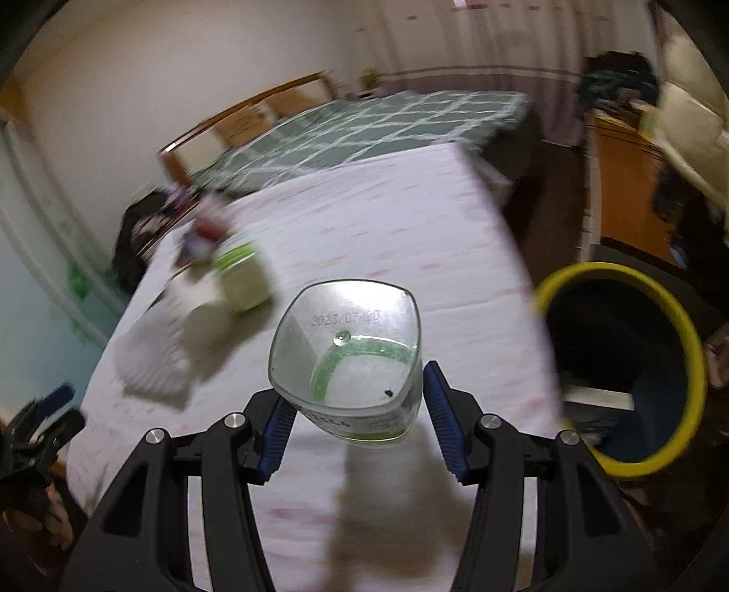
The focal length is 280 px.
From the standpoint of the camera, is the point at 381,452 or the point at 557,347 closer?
the point at 381,452

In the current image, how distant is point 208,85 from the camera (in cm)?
167.9

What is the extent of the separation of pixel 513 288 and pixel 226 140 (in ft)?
8.291

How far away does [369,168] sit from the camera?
15.42 inches

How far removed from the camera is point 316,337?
95 millimetres

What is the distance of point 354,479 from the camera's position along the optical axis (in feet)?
0.462

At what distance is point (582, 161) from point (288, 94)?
2.813 metres

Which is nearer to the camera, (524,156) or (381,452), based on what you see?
(381,452)

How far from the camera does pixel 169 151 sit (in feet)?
5.514

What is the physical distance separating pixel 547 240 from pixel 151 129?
2988 mm

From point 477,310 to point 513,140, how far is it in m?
1.399

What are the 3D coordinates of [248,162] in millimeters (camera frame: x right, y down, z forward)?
(-790, -948, 1679)

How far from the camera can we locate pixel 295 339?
94 mm

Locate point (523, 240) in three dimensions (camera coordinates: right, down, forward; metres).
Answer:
(0.883, -0.316, 1.318)

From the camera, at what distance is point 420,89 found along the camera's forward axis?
243.6cm

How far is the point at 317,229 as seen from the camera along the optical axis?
1.123 feet

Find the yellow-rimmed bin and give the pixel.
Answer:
[628, 364]

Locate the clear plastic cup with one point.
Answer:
(346, 359)

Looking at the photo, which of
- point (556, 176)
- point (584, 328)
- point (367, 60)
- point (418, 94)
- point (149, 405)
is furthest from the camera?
point (367, 60)
